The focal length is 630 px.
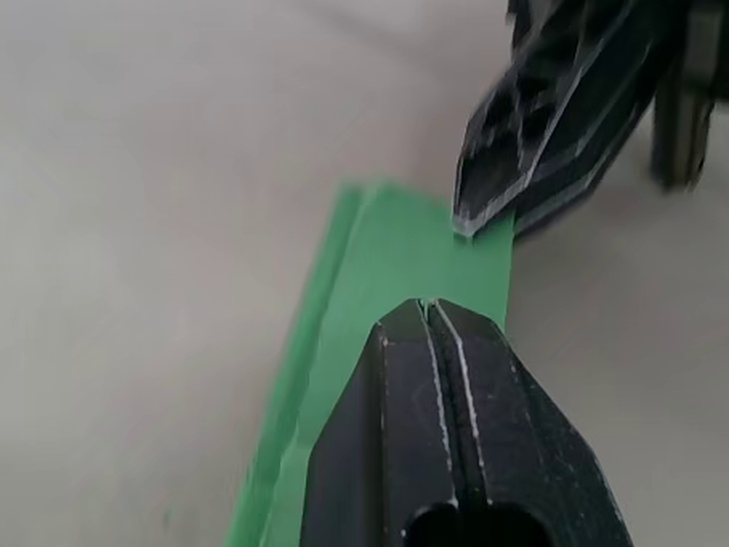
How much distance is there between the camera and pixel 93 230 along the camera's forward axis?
0.421 ft

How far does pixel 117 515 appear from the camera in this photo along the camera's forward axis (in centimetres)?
9.8

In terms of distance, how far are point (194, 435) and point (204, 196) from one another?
56 mm

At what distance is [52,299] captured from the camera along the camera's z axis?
117 millimetres

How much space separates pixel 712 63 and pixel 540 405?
0.109 m

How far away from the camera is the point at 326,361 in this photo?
0.112m

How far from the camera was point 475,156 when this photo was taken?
13.4 cm

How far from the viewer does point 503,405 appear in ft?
0.214

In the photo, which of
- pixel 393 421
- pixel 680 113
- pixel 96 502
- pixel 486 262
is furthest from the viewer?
pixel 680 113

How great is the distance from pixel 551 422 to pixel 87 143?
120mm

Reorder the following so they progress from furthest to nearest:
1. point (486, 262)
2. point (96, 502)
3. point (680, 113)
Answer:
point (680, 113)
point (486, 262)
point (96, 502)

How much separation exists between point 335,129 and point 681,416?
0.360 feet

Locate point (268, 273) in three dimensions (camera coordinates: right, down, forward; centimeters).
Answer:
(-2.0, 0.0, 13.3)

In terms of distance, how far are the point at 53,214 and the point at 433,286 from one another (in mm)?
77

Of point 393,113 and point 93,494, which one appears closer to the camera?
point 93,494

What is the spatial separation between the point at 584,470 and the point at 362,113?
0.432ft

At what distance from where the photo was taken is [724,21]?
128mm

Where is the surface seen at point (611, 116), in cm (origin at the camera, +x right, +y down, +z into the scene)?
(5.1, -3.3, 13.0)

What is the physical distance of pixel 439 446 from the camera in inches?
2.42

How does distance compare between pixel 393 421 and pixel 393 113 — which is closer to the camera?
pixel 393 421

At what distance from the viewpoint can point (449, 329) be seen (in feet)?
0.252

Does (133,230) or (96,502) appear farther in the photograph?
(133,230)

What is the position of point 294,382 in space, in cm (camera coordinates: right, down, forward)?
(-1.3, 1.9, 11.3)
